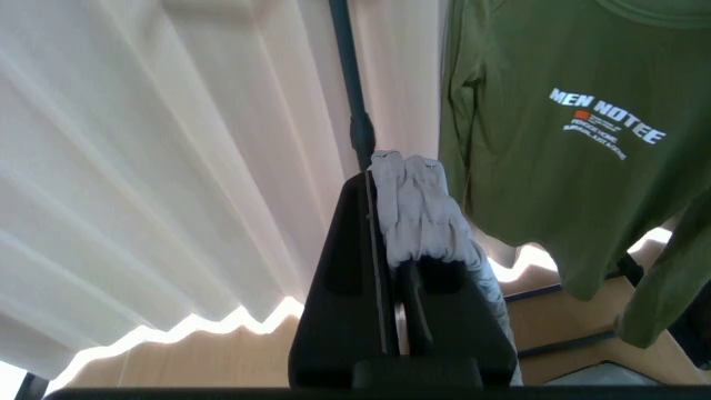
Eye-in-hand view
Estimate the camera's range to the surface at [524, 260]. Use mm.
About 1176mm.
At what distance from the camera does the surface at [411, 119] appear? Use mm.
About 654mm.
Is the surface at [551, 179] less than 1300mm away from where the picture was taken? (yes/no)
Yes.
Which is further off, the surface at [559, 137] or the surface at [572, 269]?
The surface at [572, 269].
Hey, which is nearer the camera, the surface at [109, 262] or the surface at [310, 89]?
The surface at [310, 89].
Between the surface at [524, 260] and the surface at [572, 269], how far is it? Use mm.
About 520mm.
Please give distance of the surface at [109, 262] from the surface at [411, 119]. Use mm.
About 775mm.
